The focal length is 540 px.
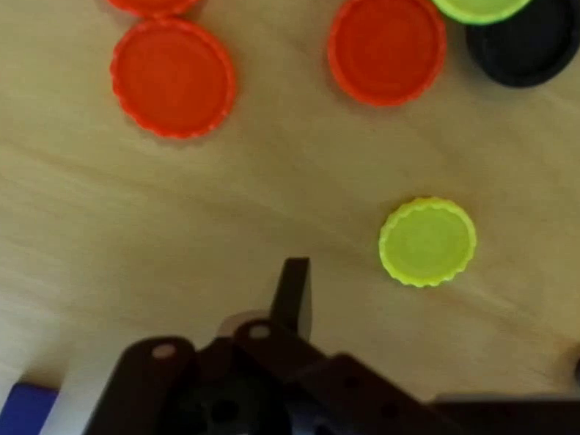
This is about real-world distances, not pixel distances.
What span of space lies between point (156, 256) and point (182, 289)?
15 mm

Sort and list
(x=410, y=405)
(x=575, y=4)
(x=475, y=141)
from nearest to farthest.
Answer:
(x=410, y=405) → (x=575, y=4) → (x=475, y=141)

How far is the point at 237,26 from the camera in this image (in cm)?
14.3

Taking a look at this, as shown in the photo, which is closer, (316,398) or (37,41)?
(316,398)

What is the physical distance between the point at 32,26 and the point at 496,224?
0.144 m

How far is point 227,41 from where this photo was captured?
0.145 m

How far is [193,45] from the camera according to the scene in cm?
14.3

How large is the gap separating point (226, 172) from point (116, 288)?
0.057m

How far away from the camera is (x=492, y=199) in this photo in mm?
166

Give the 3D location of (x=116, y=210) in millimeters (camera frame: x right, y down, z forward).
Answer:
(-52, -2, 172)

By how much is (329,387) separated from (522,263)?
4.53 inches

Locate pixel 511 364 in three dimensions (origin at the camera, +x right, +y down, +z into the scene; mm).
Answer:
(86, 57, 201)

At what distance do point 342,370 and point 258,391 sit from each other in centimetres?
2.9

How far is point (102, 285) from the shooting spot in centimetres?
18.6

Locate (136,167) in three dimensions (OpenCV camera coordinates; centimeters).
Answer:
(-4.4, -1.5, 16.4)

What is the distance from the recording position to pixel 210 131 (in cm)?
15.8

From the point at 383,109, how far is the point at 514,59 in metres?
0.038

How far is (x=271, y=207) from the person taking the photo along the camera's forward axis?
0.170 m

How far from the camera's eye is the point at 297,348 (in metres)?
0.110

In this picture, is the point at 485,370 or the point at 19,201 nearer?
the point at 19,201

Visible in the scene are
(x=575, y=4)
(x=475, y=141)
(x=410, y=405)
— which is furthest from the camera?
(x=475, y=141)

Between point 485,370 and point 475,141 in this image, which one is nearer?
point 475,141

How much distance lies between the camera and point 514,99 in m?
0.150
